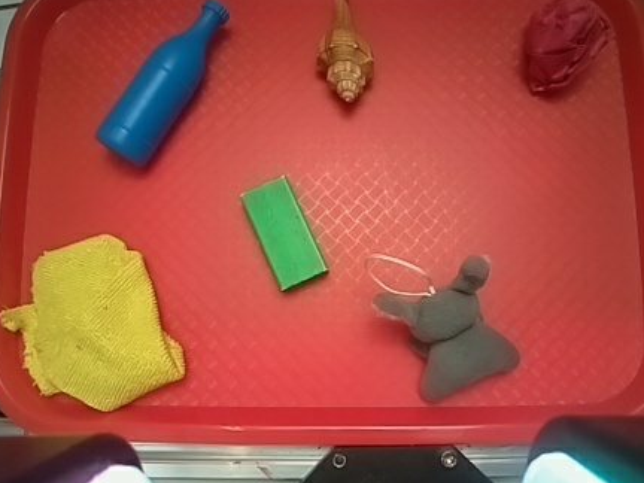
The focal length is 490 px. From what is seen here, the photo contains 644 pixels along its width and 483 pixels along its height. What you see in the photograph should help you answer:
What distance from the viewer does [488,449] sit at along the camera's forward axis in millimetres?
269

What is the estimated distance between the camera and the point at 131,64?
0.32 m

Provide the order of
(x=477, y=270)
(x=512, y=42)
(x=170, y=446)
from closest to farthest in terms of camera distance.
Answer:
(x=477, y=270) → (x=170, y=446) → (x=512, y=42)

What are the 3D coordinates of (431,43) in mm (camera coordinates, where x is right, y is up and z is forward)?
(70, 126, 320)

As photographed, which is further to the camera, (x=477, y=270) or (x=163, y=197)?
(x=163, y=197)

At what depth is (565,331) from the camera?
282 mm

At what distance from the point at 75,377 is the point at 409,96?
261 millimetres

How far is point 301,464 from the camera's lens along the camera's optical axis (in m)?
0.27

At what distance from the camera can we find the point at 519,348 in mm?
280

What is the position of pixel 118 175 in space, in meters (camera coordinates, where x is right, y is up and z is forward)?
(-0.126, 0.041, 0.307)

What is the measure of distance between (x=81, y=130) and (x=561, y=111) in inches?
11.92

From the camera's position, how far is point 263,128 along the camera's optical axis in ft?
1.02

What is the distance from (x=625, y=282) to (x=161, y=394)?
285 millimetres

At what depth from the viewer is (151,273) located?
294 mm

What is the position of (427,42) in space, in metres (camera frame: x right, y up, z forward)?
(0.067, 0.127, 0.320)

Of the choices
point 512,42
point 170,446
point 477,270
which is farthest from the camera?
point 512,42

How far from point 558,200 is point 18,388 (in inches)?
13.48

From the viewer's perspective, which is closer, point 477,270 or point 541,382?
point 477,270

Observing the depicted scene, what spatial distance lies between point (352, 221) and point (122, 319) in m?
0.14

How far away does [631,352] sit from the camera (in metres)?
0.28

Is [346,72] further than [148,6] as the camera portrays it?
No

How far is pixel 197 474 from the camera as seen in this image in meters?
0.27

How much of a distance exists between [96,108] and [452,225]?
23.5 centimetres
